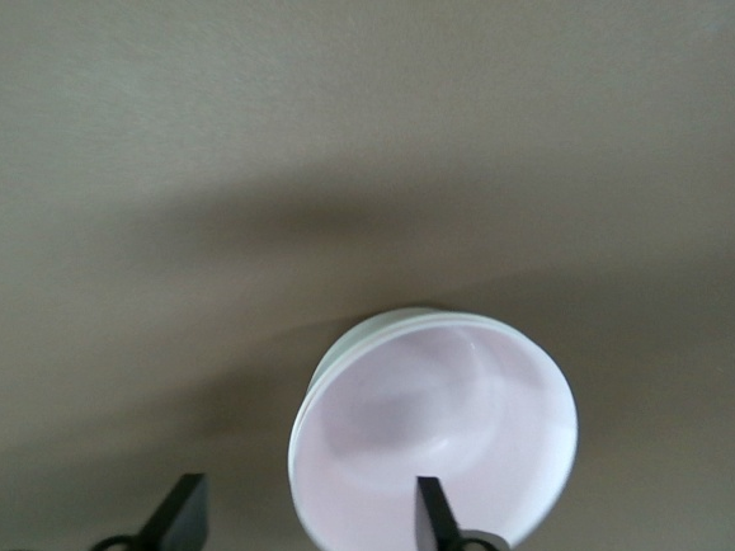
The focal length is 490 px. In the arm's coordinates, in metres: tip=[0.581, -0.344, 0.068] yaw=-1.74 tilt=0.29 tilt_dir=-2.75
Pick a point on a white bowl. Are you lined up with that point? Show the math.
White bowl: pixel (335, 361)
Where the gripper would land: (301, 433)
Error right in the image ≈ 0.016 m
Error up in the image ≈ 0.024 m
Image right, in the arm's axes = (cos(yaw), sin(yaw)) = (cos(-1.74), sin(-1.74)) = (-0.168, -0.986)
Image up, in the arm's axes = (-sin(yaw), cos(yaw)) = (0.986, -0.168)
Move = error right · image right + error up · image up = 0.016 · (-0.168, -0.986) + 0.024 · (0.986, -0.168) = (0.021, -0.020) m
New position = tip + move = (0.581, -0.344) + (0.021, -0.020) = (0.602, -0.364) m
Length of the move = √(0.021² + (-0.020)²) = 0.029 m
Lined up (within 0.02 m)? 0.029 ≥ 0.02, so no
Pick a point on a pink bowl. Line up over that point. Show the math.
Pink bowl: pixel (439, 444)
Where the gripper would land: (301, 433)
Error right in the image ≈ 0.073 m
Error up in the image ≈ -0.038 m
Image right, in the arm's axes = (cos(yaw), sin(yaw)) = (cos(-1.74), sin(-1.74)) = (-0.168, -0.986)
Image up, in the arm's axes = (-sin(yaw), cos(yaw)) = (0.986, -0.168)
Move = error right · image right + error up · image up = 0.073 · (-0.168, -0.986) + (-0.038) · (0.986, -0.168) = (-0.050, -0.066) m
New position = tip + move = (0.581, -0.344) + (-0.050, -0.066) = (0.531, -0.410) m
Length of the move = √((-0.050)² + (-0.066)²) = 0.083 m
Lined up before moving (within 0.02 m)? 0.083 ≥ 0.02, so no
